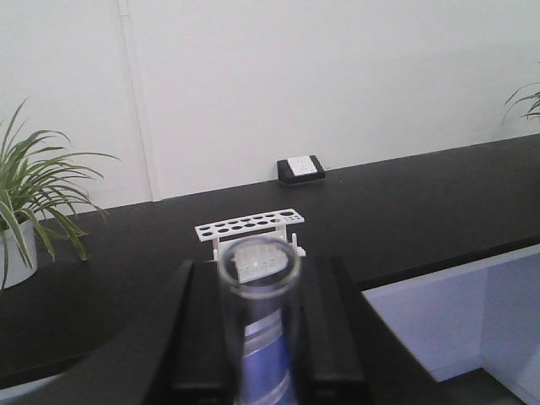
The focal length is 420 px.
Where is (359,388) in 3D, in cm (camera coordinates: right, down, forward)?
(1.6, 3.4, 7.0)

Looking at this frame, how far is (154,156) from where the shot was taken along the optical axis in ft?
4.419

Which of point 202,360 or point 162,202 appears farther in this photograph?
point 162,202

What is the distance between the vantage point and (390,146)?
1.618 meters

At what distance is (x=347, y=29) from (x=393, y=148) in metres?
0.489

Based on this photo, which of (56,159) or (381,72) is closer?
(56,159)

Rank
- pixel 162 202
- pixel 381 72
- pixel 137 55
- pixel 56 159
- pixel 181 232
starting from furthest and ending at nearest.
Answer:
1. pixel 381 72
2. pixel 162 202
3. pixel 137 55
4. pixel 181 232
5. pixel 56 159

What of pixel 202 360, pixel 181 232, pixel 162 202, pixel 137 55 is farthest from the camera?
pixel 162 202

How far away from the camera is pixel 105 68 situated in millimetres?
1234

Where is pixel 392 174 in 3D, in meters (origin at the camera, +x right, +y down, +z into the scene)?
(0.456, -0.036, 1.439)

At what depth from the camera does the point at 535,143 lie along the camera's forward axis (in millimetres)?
1675

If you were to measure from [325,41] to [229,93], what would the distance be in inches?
14.97

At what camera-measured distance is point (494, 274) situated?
1.418 meters

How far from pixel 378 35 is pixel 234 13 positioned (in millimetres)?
524

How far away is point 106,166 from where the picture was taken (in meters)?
1.305

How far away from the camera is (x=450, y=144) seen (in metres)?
1.700

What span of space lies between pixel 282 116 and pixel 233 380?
1399mm

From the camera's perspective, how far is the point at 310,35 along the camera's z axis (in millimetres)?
1408

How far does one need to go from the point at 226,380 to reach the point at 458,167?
154.5 centimetres

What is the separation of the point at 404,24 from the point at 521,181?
670 millimetres

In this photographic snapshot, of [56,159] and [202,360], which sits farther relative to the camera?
[56,159]

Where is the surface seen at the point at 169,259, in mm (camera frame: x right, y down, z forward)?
(-208, 170, 949)

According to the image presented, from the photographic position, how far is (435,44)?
1.553 m
